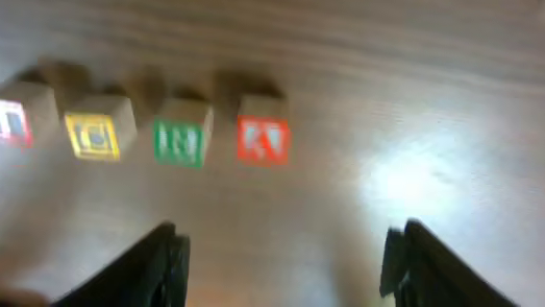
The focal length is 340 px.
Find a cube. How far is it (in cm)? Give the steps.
Position in the image: (183, 122)
Edges: (178, 165), (186, 99)
Apparent size = sqrt((186 - 178)^2 + (165 - 99)^2) = 66 px
Real size ≈ 4.3 cm
Distance = focal length * real size / apparent size = 340 * 4.3 / 66 = 22.2 cm
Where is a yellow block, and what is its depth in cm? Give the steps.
Position in the image: (91, 130)
Edges: (70, 137), (116, 137)
Apparent size = 116 - 70 = 46 px
Real size ≈ 3.0 cm
Distance = focal length * real size / apparent size = 340 * 3.0 / 46 = 22.2 cm
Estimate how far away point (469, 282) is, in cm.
7.2
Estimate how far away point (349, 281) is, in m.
0.31
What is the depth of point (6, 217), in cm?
29.4
